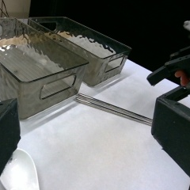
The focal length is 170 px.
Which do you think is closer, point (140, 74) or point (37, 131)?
point (37, 131)

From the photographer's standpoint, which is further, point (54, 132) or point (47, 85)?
point (47, 85)

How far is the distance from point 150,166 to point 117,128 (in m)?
0.08

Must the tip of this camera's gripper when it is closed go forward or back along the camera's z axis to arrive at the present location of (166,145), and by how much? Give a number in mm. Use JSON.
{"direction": "back", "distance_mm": 23}

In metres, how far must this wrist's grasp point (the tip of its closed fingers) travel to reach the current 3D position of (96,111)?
0.23

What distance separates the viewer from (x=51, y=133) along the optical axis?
0.27 m

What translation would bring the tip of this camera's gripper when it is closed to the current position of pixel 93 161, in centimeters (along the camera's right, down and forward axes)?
(0.2, 8.9, 13.8)

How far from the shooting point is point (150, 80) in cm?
36.0

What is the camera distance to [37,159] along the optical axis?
0.22 m

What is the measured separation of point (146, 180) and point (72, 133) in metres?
0.13

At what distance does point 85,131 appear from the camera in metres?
0.29

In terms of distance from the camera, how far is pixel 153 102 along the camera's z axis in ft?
1.44

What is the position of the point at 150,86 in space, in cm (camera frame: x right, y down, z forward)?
(15.4, -2.3, 50.6)

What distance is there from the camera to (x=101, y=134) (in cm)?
30.0

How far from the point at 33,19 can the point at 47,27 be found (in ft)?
0.21

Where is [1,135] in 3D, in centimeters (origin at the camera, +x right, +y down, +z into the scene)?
(-4.0, 1.7, 6.9)

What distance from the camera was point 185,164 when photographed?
0.08 meters

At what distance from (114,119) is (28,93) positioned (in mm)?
174

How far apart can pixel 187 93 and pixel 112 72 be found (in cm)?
20.4

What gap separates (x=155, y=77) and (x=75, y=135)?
197 millimetres

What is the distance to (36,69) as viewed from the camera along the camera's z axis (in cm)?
39.9

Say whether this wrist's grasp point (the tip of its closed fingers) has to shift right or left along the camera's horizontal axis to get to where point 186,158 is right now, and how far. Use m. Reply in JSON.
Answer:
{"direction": "right", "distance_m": 0.044}

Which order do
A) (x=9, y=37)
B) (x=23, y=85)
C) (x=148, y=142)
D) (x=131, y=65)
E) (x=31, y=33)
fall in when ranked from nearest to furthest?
(x=23, y=85) < (x=148, y=142) < (x=31, y=33) < (x=9, y=37) < (x=131, y=65)

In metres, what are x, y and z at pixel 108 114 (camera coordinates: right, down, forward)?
(0.025, 0.039, 0.348)

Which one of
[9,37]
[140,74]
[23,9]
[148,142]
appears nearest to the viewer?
[148,142]

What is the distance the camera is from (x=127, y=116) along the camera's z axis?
36.2cm

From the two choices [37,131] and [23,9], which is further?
[23,9]
